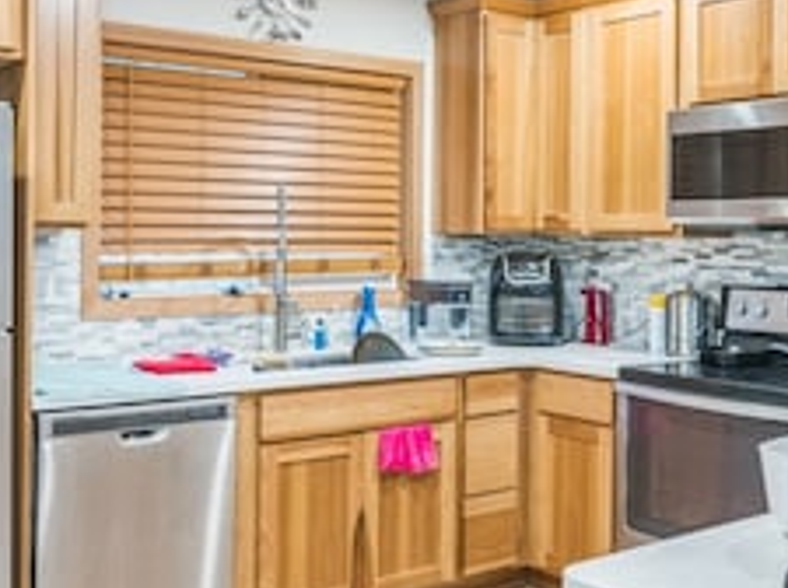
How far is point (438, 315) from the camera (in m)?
4.613
